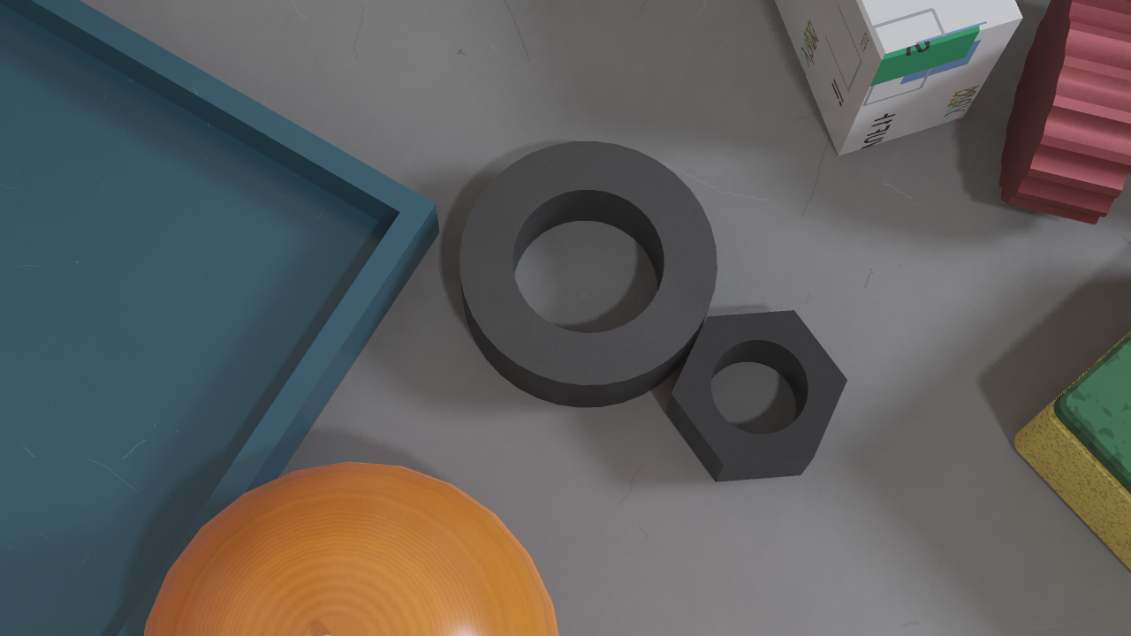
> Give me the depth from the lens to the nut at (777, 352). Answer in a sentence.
It's roughly 0.373 meters from the lens.
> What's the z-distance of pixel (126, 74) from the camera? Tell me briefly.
Roughly 0.397 meters from the viewpoint.
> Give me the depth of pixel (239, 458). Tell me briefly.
Estimated at 0.358 meters.
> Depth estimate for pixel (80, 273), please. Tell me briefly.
0.384 meters, roughly.
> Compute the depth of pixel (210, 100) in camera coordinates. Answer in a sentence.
It's 0.381 meters away.
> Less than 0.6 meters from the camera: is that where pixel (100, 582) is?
yep
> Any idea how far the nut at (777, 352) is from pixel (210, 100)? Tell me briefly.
Around 0.133 meters, point to point.
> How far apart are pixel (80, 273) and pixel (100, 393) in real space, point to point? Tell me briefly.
About 0.028 meters, straight-line.
